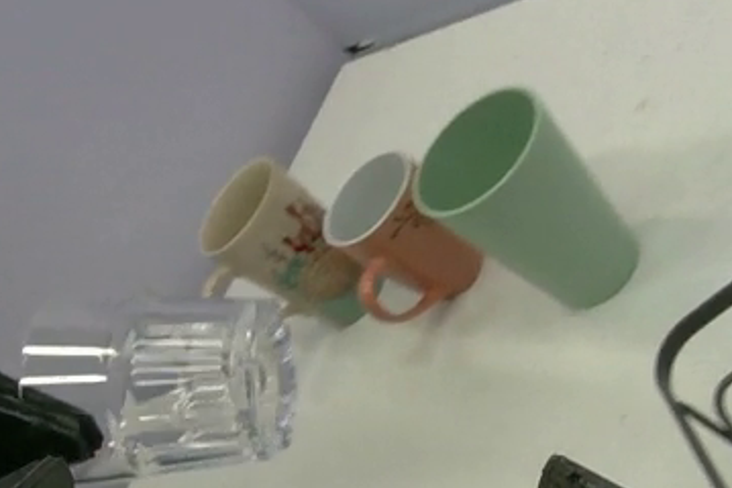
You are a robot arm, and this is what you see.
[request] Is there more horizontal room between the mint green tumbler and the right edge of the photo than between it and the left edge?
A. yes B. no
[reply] B
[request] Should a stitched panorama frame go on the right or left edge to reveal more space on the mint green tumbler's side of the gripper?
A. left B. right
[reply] B
